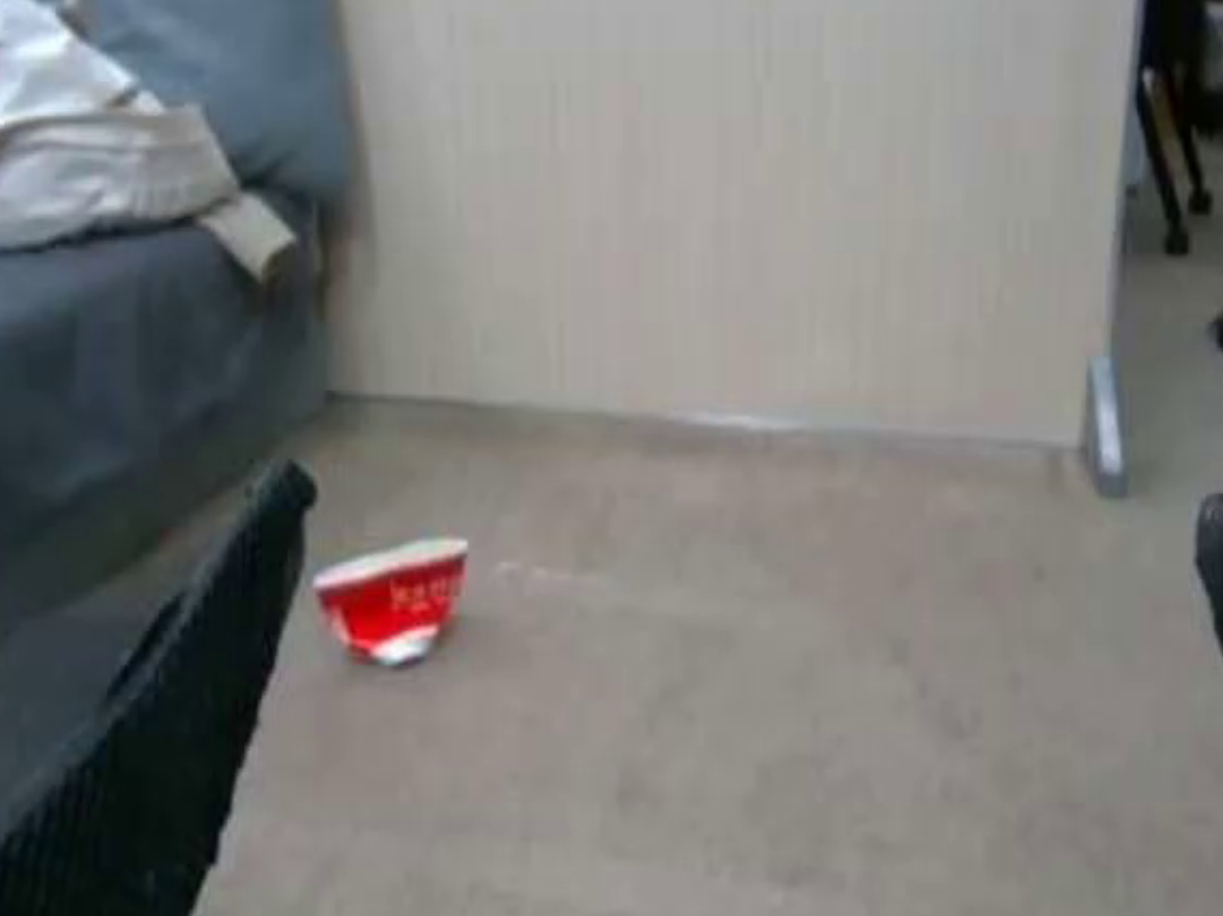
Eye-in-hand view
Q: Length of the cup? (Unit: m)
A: Best guess, 0.13 metres.
